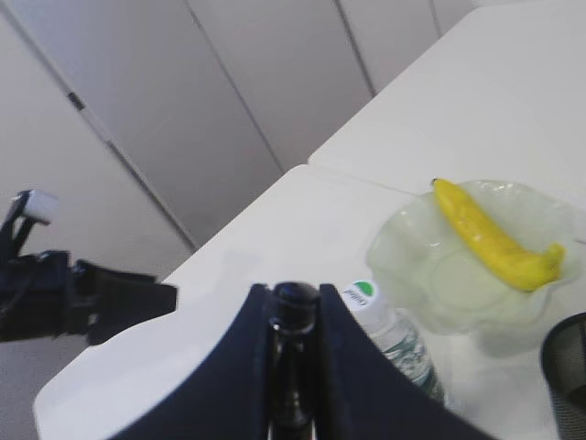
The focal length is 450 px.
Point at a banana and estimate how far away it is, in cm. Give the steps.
Pixel: (491, 239)
Opposite edges: (438, 209), (557, 278)
Span in pixels = sqrt((557 - 438)**2 + (278 - 209)**2) = 138 px
Actual span ~ 16.3 cm
Depth = focal length * actual span / span in pixels = 450 * 16.3 / 138 = 53.2 cm
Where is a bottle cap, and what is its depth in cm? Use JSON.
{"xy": [361, 294], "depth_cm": 34.3}
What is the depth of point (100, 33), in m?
1.159
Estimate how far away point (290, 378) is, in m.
0.096
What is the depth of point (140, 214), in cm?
133.3
